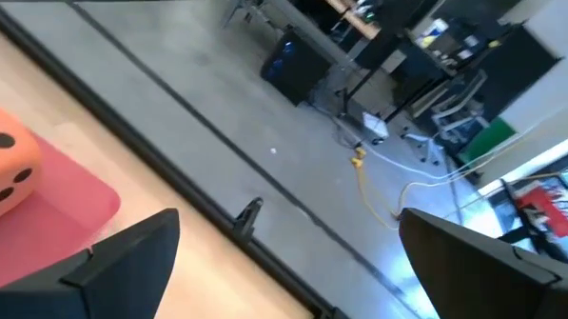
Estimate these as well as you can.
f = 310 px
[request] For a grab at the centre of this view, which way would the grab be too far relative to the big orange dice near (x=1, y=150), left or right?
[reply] right
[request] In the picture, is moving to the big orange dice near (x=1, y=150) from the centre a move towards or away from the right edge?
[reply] away from
